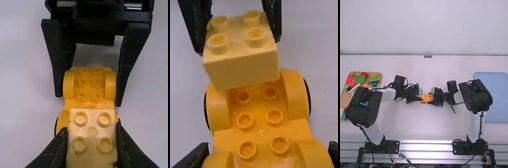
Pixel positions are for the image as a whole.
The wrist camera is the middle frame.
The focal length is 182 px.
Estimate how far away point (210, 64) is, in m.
0.077
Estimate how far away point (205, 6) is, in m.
0.101
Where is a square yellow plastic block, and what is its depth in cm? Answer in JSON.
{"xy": [243, 68], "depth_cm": 8.2}
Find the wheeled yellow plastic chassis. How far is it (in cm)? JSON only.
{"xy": [261, 128], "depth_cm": 9.5}
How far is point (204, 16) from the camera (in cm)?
9.6
